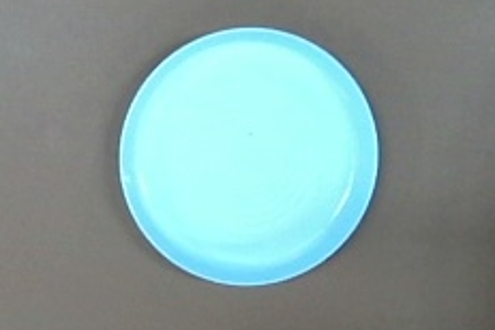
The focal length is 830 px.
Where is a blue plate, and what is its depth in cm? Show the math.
Position in the image: (249, 148)
Edges: (121, 156), (378, 156)
Apparent span = 378 − 121 = 257 px
True span ≈ 18.6 cm
Depth = focal length × true span ÷ apparent span = 830 × 18.6 ÷ 257 = 60.1 cm
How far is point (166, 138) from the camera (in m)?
0.610
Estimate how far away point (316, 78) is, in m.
0.596
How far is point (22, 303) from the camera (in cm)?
64.4
